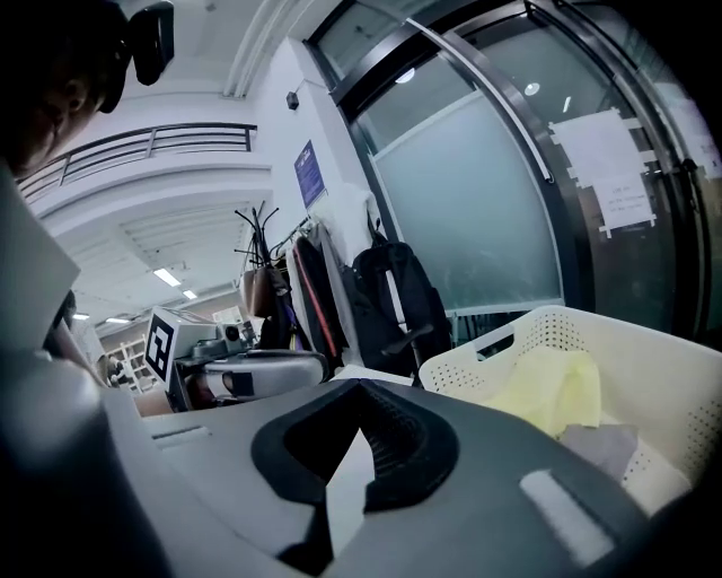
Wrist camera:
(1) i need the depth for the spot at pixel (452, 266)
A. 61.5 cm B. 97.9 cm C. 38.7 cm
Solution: B
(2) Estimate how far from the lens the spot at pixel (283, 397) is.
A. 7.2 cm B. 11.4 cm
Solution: A
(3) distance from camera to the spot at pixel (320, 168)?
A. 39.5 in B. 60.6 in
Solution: A
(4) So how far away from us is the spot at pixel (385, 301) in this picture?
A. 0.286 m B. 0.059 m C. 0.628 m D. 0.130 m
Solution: C
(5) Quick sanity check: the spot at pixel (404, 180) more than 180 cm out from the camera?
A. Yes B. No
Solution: B
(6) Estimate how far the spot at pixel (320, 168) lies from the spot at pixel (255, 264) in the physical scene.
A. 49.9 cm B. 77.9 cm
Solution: B
